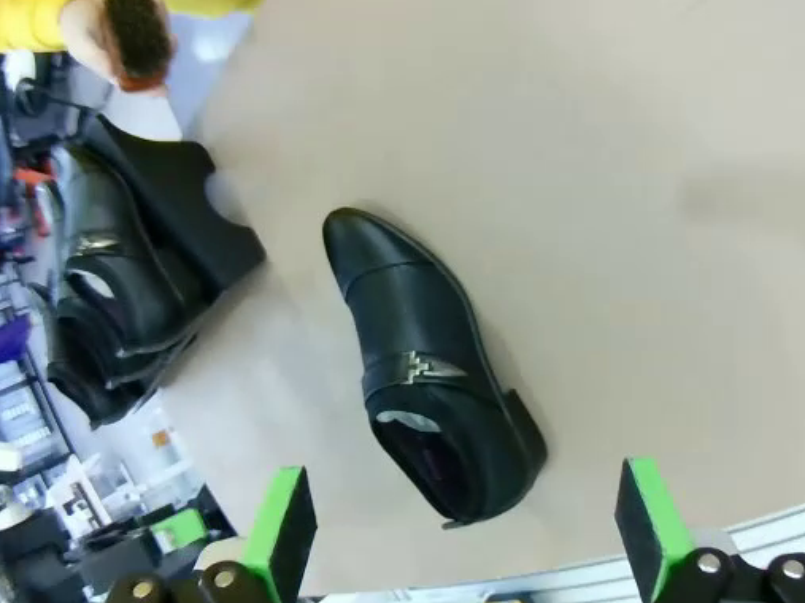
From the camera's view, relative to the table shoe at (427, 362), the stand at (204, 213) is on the left.
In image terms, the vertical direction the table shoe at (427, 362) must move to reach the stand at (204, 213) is up.
